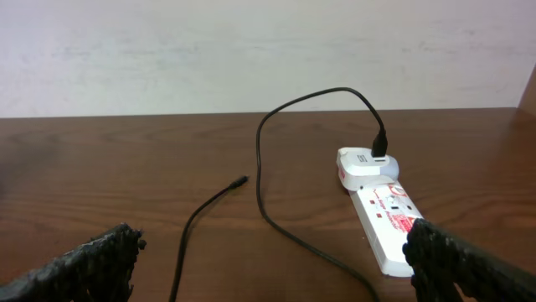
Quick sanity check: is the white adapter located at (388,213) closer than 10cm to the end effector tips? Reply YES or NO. NO.
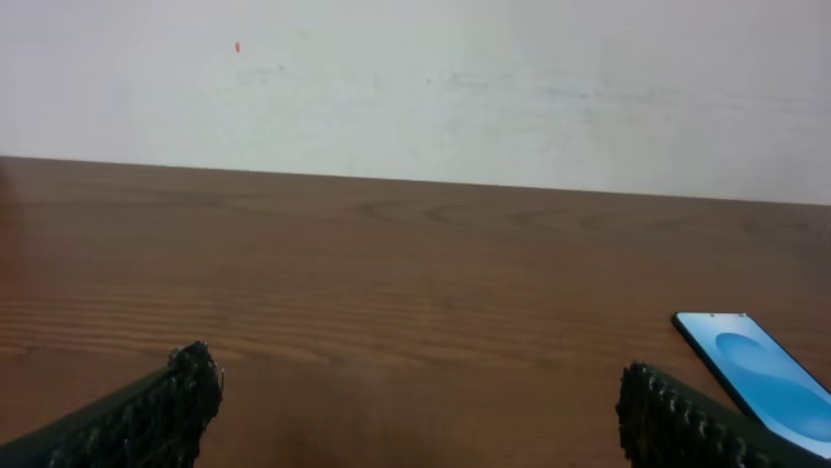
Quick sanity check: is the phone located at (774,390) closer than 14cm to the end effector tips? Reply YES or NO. NO.
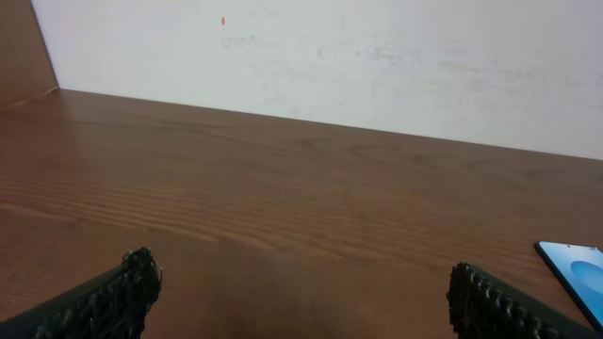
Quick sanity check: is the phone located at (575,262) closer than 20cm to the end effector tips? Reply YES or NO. NO.
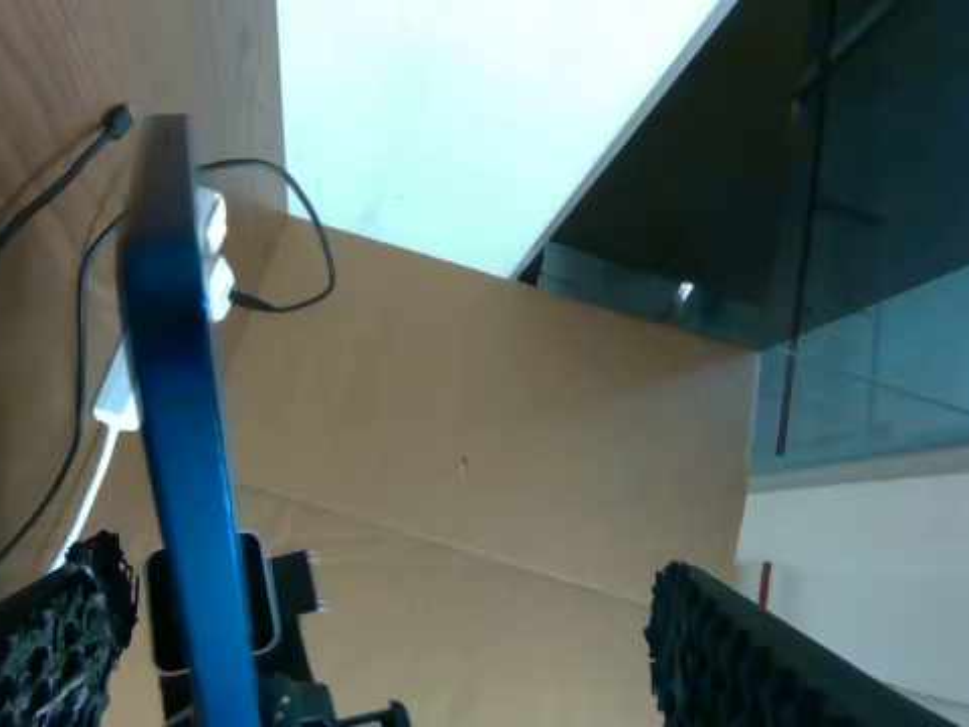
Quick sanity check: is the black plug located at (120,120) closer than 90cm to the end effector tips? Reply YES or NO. YES.
